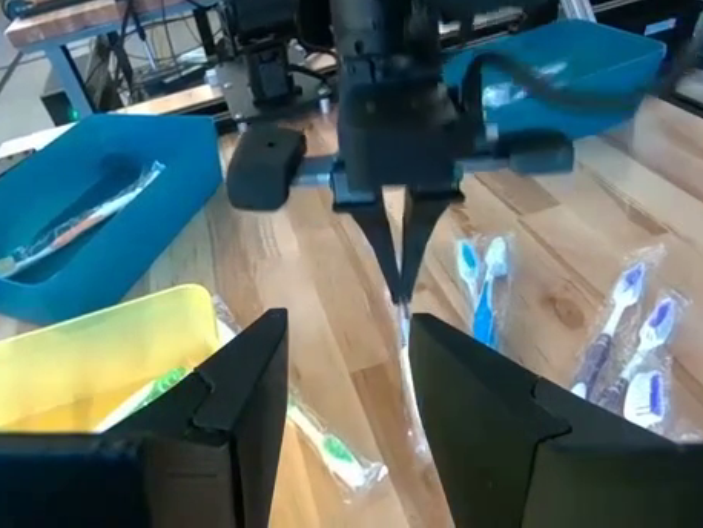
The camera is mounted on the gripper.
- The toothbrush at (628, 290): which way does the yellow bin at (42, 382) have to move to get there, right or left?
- Right.
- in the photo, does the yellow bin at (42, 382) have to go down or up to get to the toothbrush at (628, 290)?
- Up.
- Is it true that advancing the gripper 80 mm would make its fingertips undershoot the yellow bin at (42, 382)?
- Yes.
